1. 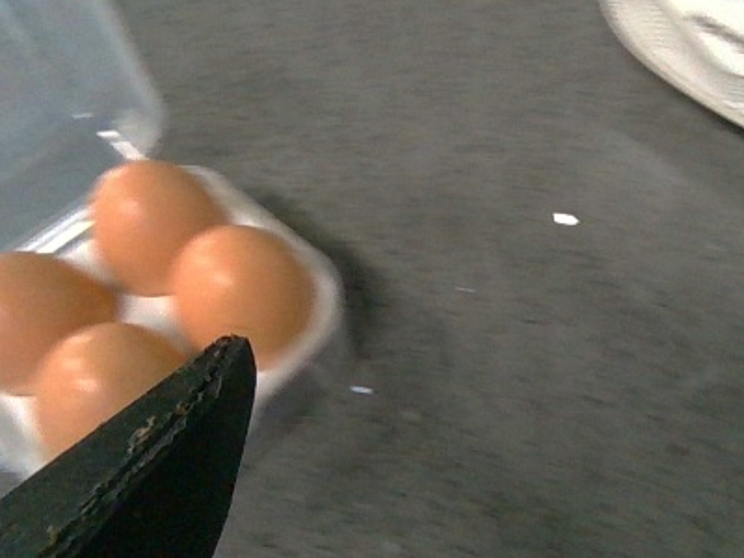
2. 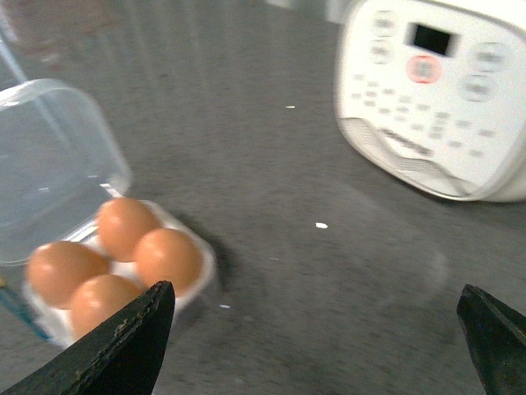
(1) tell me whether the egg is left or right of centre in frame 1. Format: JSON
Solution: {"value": "left"}
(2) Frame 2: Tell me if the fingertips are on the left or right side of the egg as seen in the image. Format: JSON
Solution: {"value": "right"}
